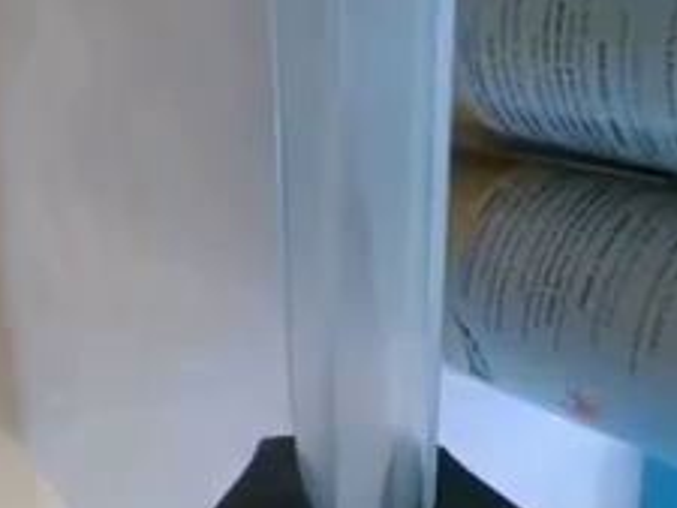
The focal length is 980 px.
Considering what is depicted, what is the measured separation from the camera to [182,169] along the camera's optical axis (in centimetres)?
23.4

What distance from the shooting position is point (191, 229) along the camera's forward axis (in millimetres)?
239

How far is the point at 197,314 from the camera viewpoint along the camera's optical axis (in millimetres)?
245

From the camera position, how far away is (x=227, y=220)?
0.804 ft

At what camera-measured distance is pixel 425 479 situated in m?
0.091

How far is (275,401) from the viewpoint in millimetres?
268

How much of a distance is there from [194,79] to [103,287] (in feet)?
0.174

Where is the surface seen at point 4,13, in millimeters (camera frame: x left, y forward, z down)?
(69, 200, -49)

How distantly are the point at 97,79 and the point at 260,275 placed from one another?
6.7cm

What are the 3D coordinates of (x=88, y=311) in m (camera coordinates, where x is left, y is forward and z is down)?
(0.059, 0.226, 0.014)

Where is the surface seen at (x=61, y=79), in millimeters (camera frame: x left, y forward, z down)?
(60, 211, -37)

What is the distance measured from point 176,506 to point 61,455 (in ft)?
0.129

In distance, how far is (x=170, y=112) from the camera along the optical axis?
0.228 meters

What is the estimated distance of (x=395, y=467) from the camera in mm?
91

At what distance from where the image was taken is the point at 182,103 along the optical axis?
23.0cm
